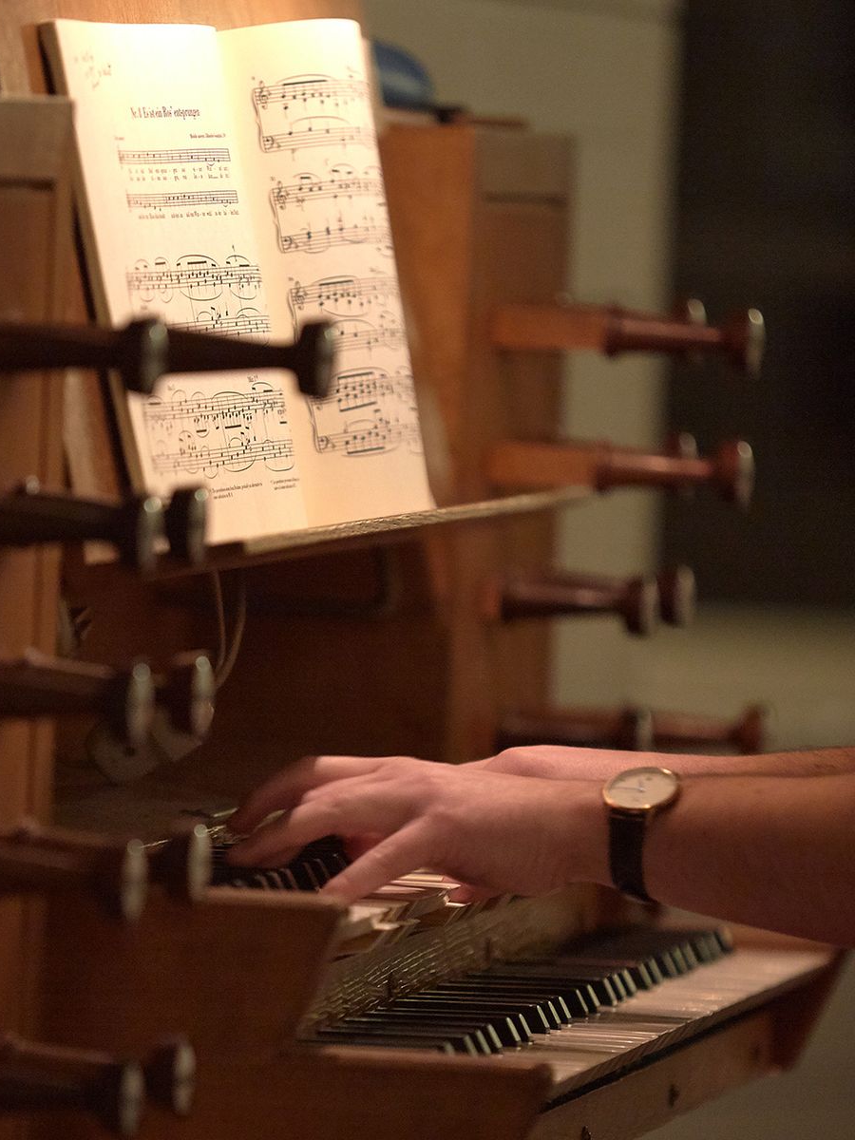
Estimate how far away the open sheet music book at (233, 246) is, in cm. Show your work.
Edges: (197, 26), (273, 536)
Actual size ≈ 26.2 cm
Size in the image = √((273 - 197)² + (536 - 26)²) = 516 px
Focal length ≈ 6150 px
Distance = focal length · actual size / size in the image = 6150 · 26.2 / 516 = 312.3 cm
